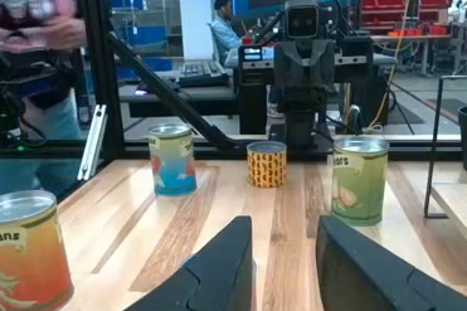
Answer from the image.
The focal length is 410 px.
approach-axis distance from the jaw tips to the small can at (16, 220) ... 20.2 cm
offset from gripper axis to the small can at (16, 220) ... Left: 19.9 cm, down: 10.4 cm
